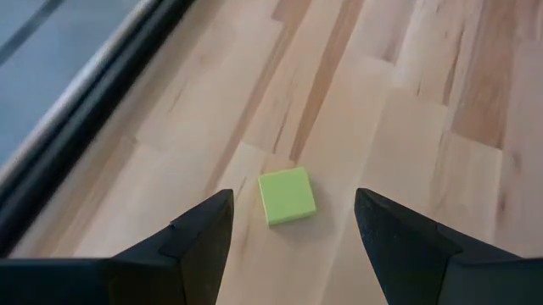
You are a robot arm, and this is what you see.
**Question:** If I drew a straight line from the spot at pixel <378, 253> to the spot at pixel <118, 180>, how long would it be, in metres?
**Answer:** Close to 0.17 metres.

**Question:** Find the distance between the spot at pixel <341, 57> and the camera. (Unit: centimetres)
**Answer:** Approximately 23 centimetres.

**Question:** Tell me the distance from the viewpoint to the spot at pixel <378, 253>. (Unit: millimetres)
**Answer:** About 88 millimetres from the camera.

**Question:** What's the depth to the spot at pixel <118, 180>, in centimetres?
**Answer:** It's 19 centimetres away.

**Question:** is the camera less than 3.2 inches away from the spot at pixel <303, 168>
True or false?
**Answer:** false

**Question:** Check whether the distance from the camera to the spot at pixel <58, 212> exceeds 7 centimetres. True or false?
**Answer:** true

